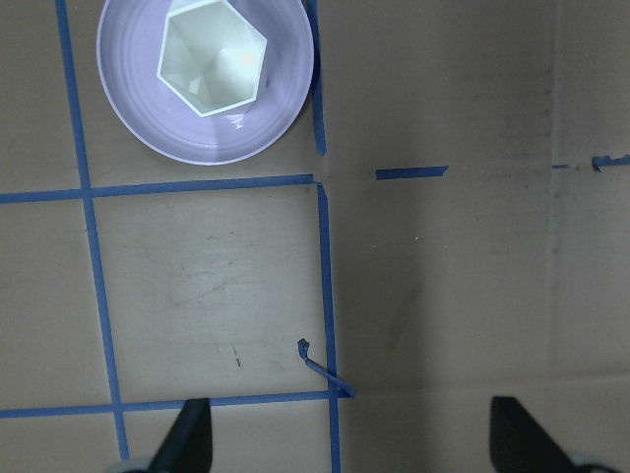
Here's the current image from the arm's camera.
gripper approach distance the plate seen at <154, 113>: 12 inches
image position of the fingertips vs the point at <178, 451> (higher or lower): higher
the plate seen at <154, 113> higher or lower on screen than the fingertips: higher
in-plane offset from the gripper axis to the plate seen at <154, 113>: left 7 inches, up 6 inches
